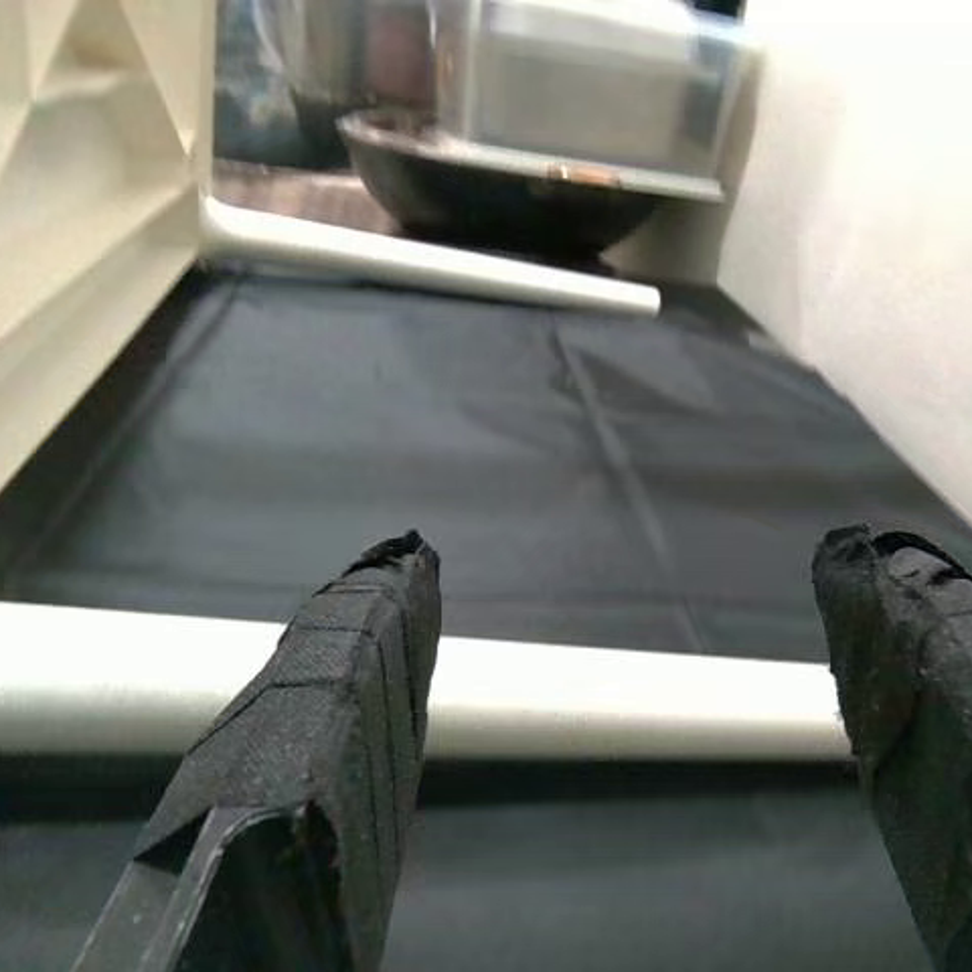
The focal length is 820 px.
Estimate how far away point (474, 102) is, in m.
0.785
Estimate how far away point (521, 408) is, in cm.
51.9
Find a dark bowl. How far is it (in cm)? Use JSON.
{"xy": [448, 201], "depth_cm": 86.0}
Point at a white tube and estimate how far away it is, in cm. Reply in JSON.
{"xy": [233, 231], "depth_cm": 65.3}
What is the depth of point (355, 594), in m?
0.086
